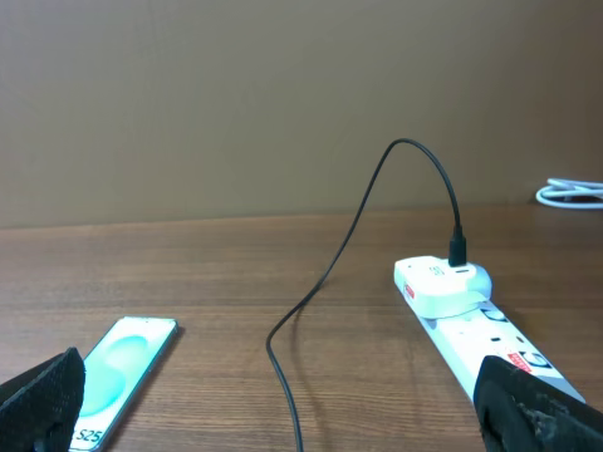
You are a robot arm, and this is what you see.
lateral correction for the phone:
left
the phone depth along approach from fingertips (millimetres):
224
sideways alignment to the white plug located at [444, 289] (millimetres; count right as positive):
+136
